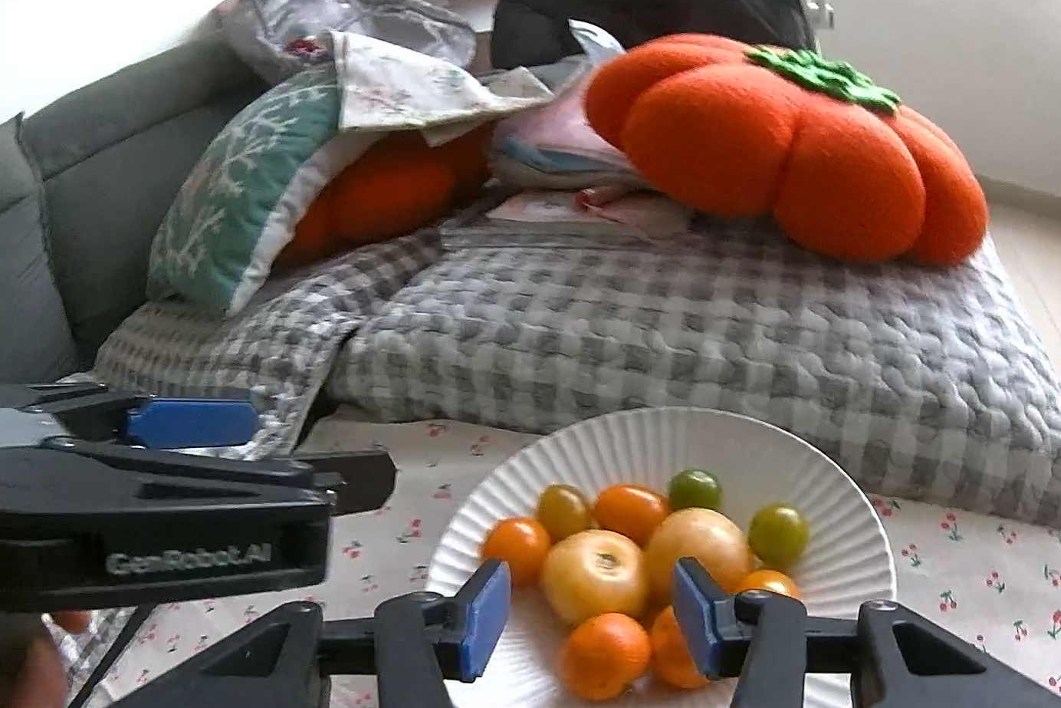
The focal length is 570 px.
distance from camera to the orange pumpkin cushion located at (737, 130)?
33 cm
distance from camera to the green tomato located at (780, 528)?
24 cm
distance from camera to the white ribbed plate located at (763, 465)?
29 cm
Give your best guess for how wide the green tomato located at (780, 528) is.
3 cm
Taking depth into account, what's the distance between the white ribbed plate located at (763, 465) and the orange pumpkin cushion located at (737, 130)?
22 cm
